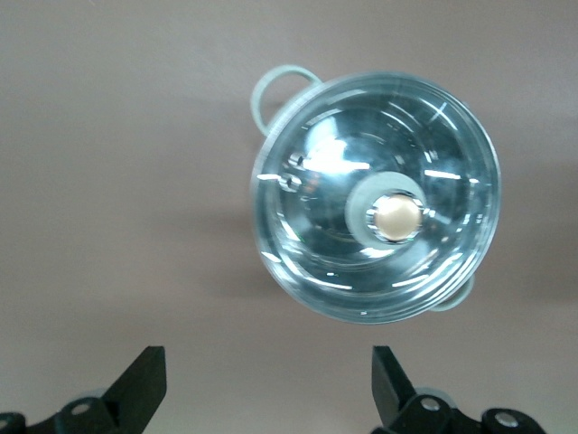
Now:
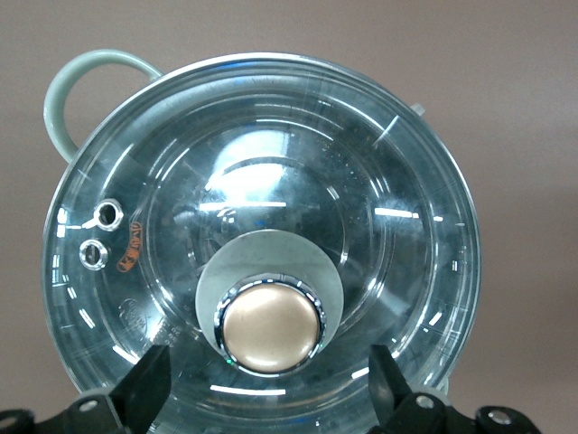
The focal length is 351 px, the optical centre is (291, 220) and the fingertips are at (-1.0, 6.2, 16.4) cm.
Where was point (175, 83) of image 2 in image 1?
[331, 88]
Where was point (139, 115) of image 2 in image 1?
[310, 106]
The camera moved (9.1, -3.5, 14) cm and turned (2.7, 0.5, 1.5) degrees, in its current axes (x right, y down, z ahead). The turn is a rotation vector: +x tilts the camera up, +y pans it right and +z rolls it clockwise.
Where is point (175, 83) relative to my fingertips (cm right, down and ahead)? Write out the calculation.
Match in image 1: (331, 88)
Lens distortion: small
Corrected for the turn = (331, 88) rotated by (-2.7, -0.5, -1.5) degrees = (324, 106)
Shift in x = 324 − 175 = 149 px
Pixels from centre = 324 − 291 = 33 px
Depth = (focal length × move right − pixels from centre × move ahead) / shift = (351 × 9.1 − 33 × 14) / 149 = (3194.1 − 462) / 149 = 2732.1 / 149 = 18.3 cm
Right of the camera = (x − centre x) × depth / focal length = (175 − 291) × 18.3 / 351 = -6.0 cm
Down from the camera = (y − centre y) × depth / focal length = (83 − 220) × 18.3 / 351 = -7.1 cm
Offset = (right, down, depth) − fingertips = (-6.0, -7.1, 18.3) − (-1.0, 6.2, 16.4) = (-5.0, -13.3, 1.9) cm
Would closing now pinch that exact spot? no
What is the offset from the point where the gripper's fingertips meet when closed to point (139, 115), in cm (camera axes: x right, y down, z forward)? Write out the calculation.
Match in image 1: (310, 106)
Lens distortion: small
Corrected for the turn = (310, 106) rotated by (-2.7, -0.5, -1.5) degrees = (304, 124)
Shift in x = 304 − 139 = 165 px
Pixels from centre = 304 − 291 = 13 px
Depth = (focal length × move right − pixels from centre × move ahead) / shift = (351 × 9.1 − 13 × 14) / 165 = (3194.1 − 182) / 165 = 3012.1 / 165 = 18.3 cm
Right of the camera = (x − centre x) × depth / focal length = (139 − 291) × 18.3 / 351 = -7.9 cm
Down from the camera = (y − centre y) × depth / focal length = (115 − 220) × 18.3 / 351 = -5.5 cm
Offset = (right, down, depth) − fingertips = (-7.9, -5.5, 18.3) − (-1.0, 6.2, 16.4) = (-6.9, -11.7, 1.9) cm
Would closing now pinch that exact spot? no
